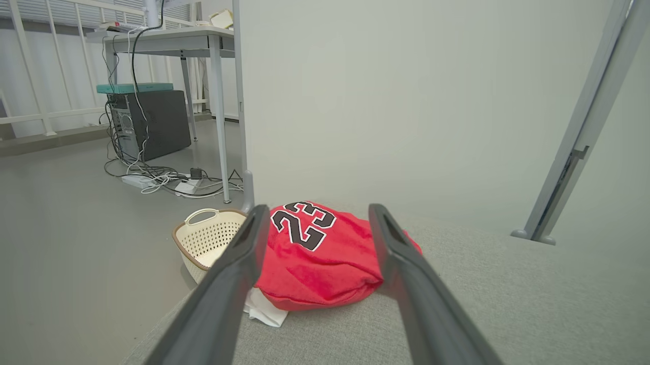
(1) Find the depth of the desk @ (167, 37).
A: 2515 millimetres
B: 730 millimetres
C: 1103 millimetres
D: 1665 millimetres
Solution: C: 1103 millimetres
(2) I'd like the distance from the camera to pixel (90, 305).
A: 189 millimetres
B: 701 millimetres
C: 1349 millimetres
D: 364 millimetres
Solution: B: 701 millimetres
(3) Is pixel (420, 262) further back in the scene than pixel (112, 224)?
A: No
B: Yes
Solution: A: No
(4) Tell me the distance between the camera and pixel (423, 122).
A: 715 millimetres
B: 421 millimetres
Solution: A: 715 millimetres
(5) What's the camera depth reading for pixel (185, 40)?
A: 391 millimetres
B: 234 millimetres
C: 653 millimetres
D: 1090 millimetres
Solution: D: 1090 millimetres
(6) In this image, which is closer: pixel (597, 253) or pixel (474, 252)?
A: pixel (474, 252)
B: pixel (597, 253)
Solution: A: pixel (474, 252)
(7) Please compute the straight-line distance between pixel (112, 224) and the desk @ (167, 37).
A: 1292 millimetres
B: 883 millimetres
Solution: B: 883 millimetres
